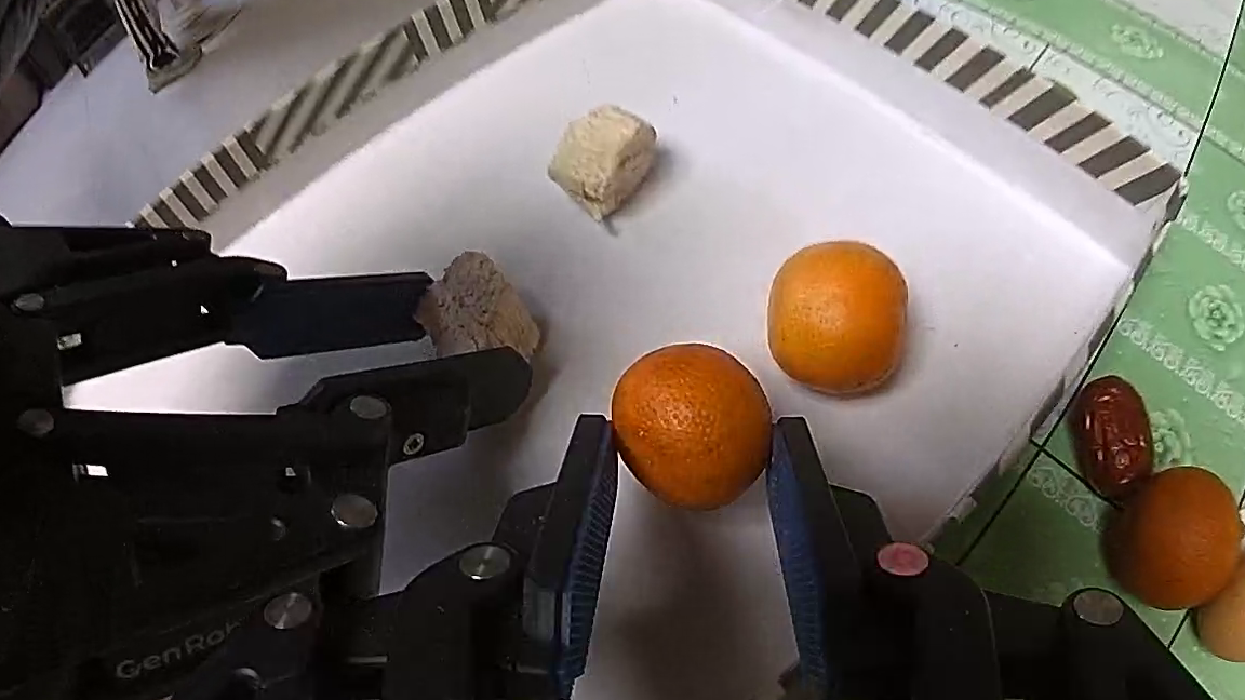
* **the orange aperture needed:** 31 mm
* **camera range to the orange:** 109 mm
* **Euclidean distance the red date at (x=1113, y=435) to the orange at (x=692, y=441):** 95 mm
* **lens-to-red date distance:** 123 mm
